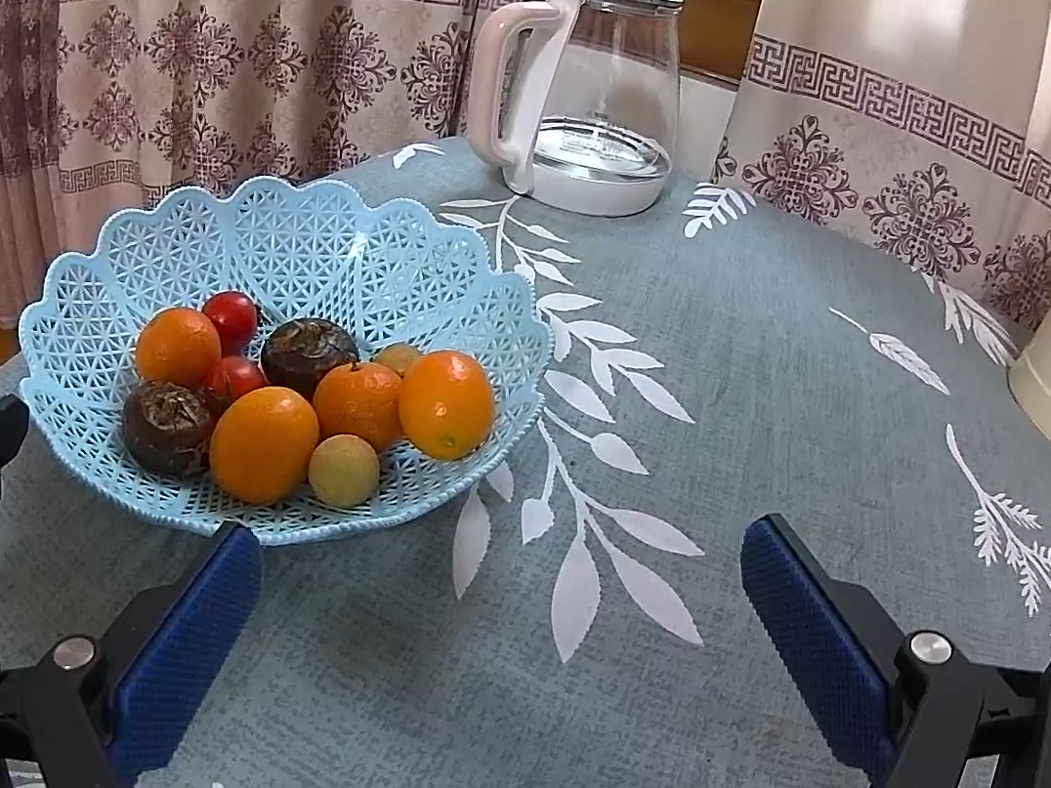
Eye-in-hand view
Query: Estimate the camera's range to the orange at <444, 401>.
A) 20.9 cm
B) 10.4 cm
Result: A) 20.9 cm
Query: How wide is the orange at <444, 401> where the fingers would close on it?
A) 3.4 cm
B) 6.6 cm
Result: A) 3.4 cm
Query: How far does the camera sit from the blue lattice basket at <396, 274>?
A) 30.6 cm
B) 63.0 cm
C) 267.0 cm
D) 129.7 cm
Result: A) 30.6 cm
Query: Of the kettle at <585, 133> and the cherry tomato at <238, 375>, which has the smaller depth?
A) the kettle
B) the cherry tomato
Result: B) the cherry tomato
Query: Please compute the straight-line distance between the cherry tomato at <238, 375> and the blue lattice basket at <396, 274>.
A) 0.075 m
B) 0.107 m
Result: B) 0.107 m
